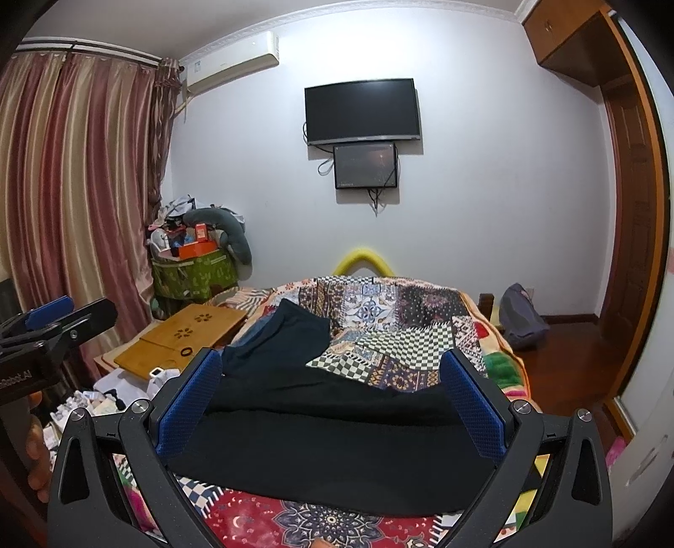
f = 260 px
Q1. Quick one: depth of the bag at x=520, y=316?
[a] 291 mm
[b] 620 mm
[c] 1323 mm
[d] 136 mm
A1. c

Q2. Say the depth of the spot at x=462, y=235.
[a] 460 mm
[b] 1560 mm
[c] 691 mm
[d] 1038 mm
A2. b

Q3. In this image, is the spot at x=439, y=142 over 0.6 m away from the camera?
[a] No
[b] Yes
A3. b

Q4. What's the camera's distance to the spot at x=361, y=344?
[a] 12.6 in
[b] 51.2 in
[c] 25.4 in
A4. c

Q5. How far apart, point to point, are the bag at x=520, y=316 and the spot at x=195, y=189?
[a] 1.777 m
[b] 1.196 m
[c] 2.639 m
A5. c

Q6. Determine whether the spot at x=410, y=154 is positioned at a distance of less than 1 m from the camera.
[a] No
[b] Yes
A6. a

